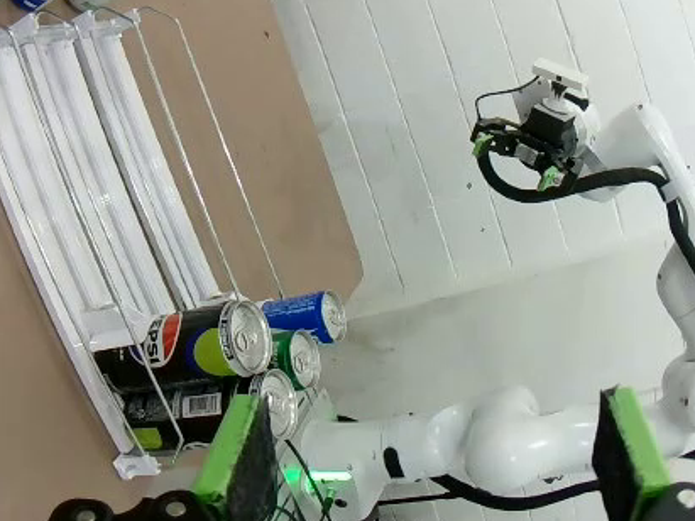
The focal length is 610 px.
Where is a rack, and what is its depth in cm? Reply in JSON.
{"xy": [98, 219], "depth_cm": 50.1}
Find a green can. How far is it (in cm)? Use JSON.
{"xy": [295, 357], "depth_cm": 48.5}
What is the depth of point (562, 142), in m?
0.776
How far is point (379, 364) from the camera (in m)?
2.158
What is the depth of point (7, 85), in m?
0.431
